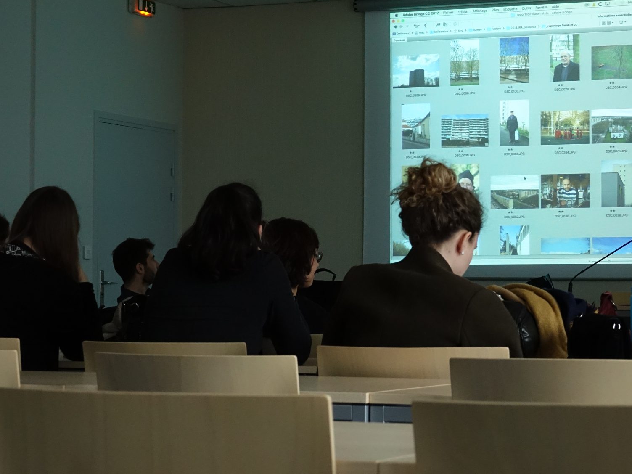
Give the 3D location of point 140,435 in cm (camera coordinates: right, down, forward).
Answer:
(-17, 19, 114)

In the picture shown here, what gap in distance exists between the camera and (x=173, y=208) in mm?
8978

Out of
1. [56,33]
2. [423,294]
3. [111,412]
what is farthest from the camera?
[56,33]

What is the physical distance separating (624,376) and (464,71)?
6606mm

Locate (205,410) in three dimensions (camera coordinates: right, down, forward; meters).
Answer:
(-0.10, 0.16, 1.12)

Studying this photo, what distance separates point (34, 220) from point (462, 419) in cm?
267

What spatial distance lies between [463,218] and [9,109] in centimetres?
494

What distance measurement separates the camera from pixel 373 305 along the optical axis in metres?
2.85

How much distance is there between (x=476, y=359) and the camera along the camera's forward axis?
178cm

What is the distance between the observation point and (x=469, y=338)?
108 inches

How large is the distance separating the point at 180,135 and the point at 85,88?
3.96ft

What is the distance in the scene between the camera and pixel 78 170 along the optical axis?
26.0ft

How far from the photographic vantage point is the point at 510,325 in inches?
108

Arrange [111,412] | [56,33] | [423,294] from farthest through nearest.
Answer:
[56,33] → [423,294] → [111,412]

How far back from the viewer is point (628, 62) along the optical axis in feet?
25.3

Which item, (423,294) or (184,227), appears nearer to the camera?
(423,294)

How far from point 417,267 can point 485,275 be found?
5.35 m

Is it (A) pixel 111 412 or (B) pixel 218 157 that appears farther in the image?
(B) pixel 218 157

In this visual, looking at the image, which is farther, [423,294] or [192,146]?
[192,146]

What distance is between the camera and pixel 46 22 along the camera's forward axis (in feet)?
25.0

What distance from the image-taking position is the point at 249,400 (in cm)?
112

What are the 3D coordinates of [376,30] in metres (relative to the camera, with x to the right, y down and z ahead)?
(0.43, -1.44, 8.32)

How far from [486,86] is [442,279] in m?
5.45
